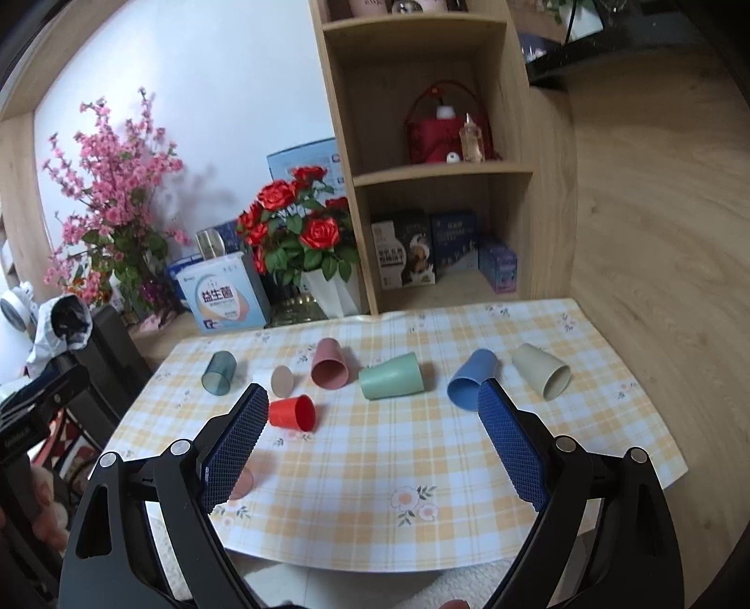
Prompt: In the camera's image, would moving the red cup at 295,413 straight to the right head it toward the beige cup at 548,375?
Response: yes

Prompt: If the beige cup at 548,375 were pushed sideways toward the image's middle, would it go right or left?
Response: left

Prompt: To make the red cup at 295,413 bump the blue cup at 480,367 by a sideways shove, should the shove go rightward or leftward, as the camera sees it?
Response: rightward

